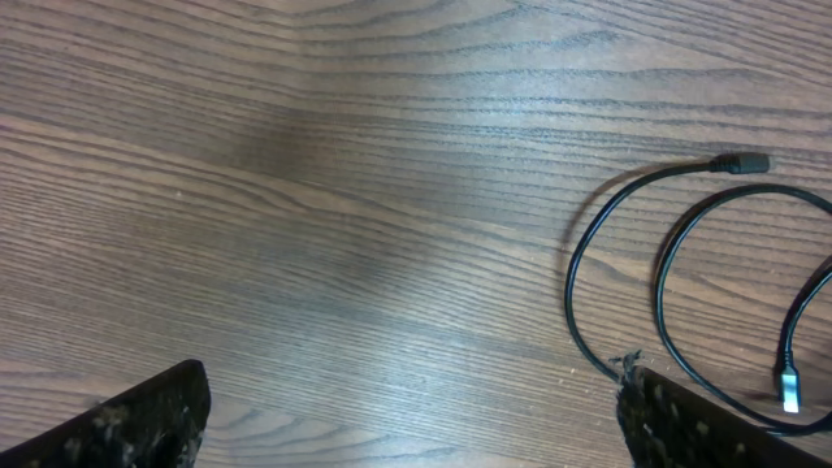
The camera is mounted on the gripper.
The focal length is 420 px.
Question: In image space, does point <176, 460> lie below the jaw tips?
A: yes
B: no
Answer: A

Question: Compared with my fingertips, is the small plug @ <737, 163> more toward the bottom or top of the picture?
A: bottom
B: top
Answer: B

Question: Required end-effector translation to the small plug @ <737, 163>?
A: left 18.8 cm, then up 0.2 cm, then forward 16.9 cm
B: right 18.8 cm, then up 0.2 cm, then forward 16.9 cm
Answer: B

